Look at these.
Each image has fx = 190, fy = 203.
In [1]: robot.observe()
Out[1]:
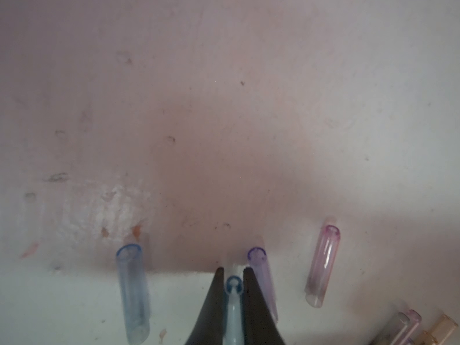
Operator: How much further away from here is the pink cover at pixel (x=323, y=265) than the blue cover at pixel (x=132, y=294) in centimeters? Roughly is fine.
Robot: 2 cm.
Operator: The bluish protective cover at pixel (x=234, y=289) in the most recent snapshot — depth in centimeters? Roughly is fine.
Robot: 9 cm.
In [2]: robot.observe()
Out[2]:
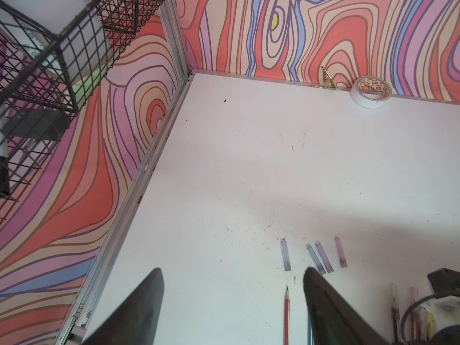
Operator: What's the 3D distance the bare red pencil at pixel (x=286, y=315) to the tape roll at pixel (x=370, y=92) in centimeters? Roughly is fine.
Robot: 53 cm.
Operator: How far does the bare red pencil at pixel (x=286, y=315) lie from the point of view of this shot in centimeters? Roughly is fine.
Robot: 31 cm.
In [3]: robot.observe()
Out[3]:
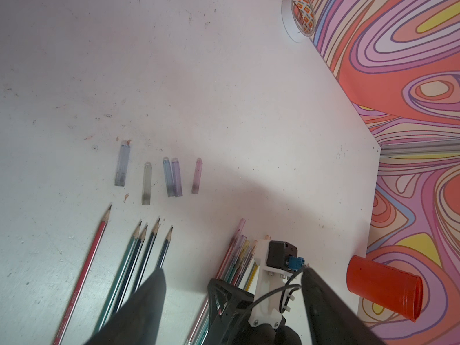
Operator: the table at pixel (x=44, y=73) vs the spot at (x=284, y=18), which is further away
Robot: The spot at (x=284, y=18).
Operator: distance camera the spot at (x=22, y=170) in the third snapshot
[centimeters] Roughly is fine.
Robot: 19 cm.
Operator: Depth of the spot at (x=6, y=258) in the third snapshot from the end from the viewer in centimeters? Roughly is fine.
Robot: 8 cm.
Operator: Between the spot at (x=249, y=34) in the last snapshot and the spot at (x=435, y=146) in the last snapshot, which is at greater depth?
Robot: The spot at (x=435, y=146) in the last snapshot.
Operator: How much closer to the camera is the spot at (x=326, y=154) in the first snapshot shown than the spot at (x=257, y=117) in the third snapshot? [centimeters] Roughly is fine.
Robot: 28 cm.
